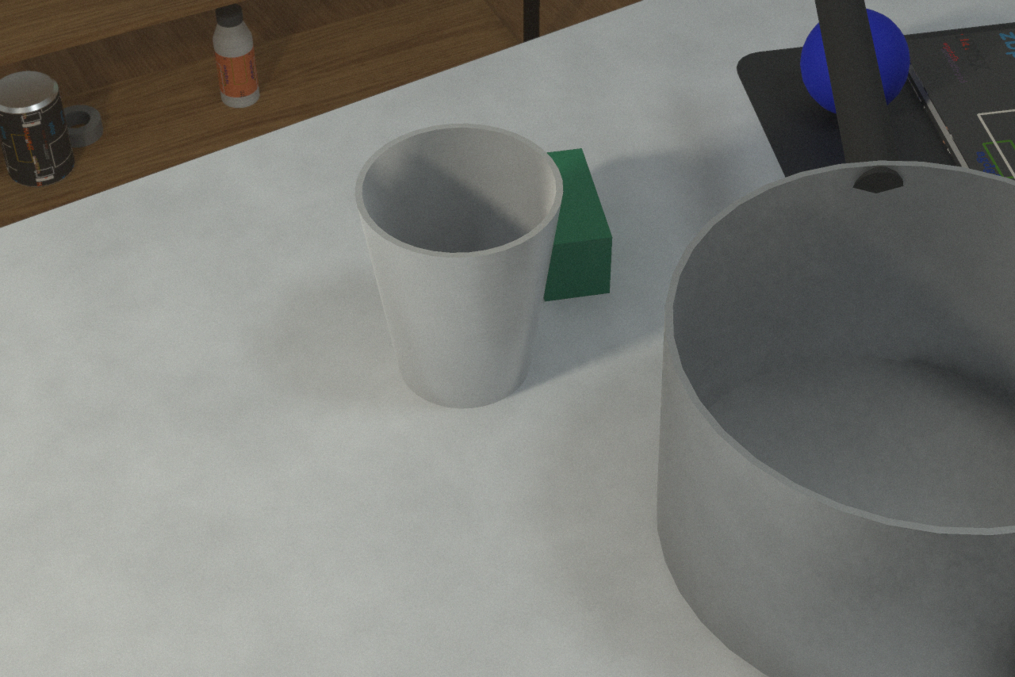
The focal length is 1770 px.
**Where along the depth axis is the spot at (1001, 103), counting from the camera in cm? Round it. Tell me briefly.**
94 centimetres, roughly.

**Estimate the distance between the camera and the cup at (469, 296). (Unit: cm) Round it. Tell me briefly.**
Estimated at 74 centimetres.

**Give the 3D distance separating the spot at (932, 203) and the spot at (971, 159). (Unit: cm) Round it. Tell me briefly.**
Estimated: 17 centimetres.

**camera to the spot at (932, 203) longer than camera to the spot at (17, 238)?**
no

